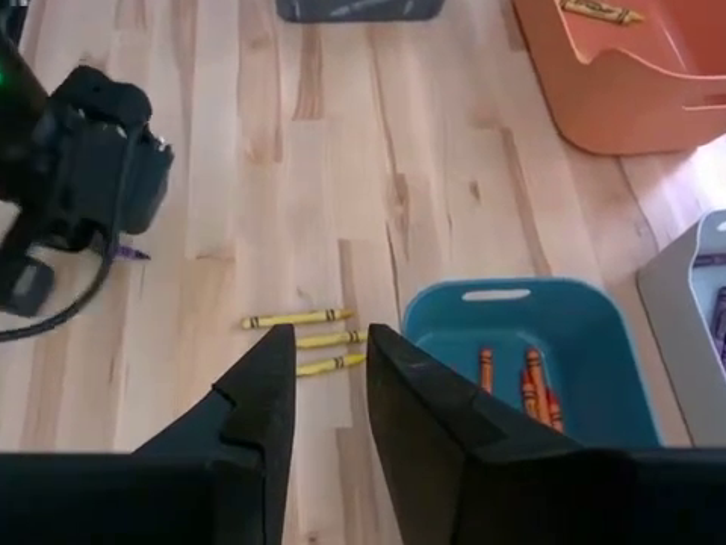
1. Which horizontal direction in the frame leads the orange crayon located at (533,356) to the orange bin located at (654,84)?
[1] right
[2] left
1
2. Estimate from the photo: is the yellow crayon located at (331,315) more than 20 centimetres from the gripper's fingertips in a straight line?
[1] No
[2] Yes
2
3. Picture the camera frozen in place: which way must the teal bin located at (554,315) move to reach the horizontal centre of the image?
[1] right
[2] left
2
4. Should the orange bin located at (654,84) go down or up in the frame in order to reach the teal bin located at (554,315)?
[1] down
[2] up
1
